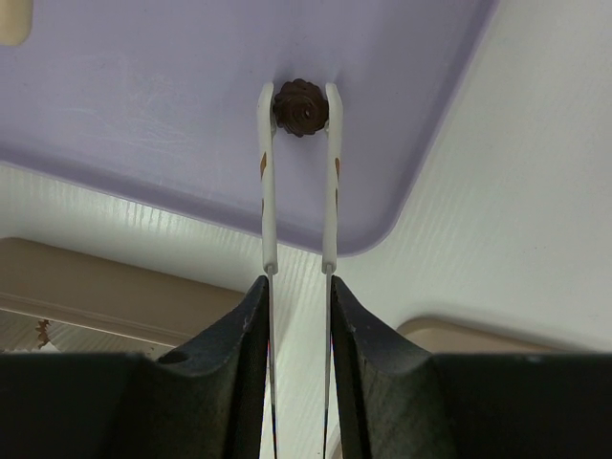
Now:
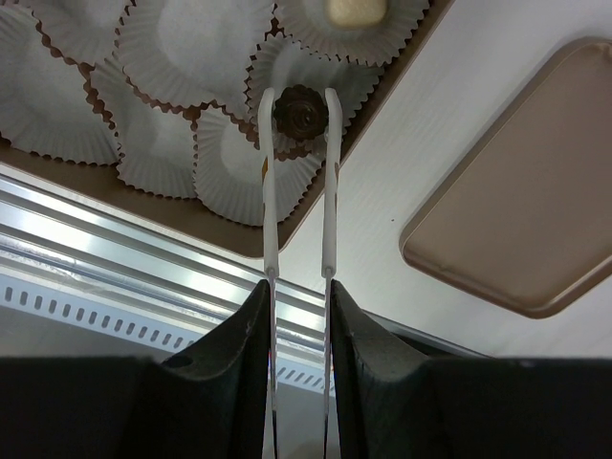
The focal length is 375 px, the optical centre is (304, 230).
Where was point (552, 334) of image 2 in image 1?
out of view
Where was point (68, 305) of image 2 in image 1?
out of view
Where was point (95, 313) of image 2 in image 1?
out of view
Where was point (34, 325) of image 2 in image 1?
out of view
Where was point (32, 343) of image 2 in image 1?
out of view
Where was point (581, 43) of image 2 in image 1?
[413, 322]
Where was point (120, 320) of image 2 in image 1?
out of view
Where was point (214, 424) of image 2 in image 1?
on the gripper
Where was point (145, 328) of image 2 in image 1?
out of view
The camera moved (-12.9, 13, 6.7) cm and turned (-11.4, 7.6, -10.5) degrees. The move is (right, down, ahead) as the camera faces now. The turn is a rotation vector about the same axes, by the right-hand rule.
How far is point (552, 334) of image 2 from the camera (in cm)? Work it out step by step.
Same point in image 1: out of view, so can't triangulate
Depth ≈ 38.8 cm
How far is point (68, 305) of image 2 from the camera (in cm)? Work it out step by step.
Same point in image 1: out of view, so can't triangulate
Depth ≈ 31.6 cm
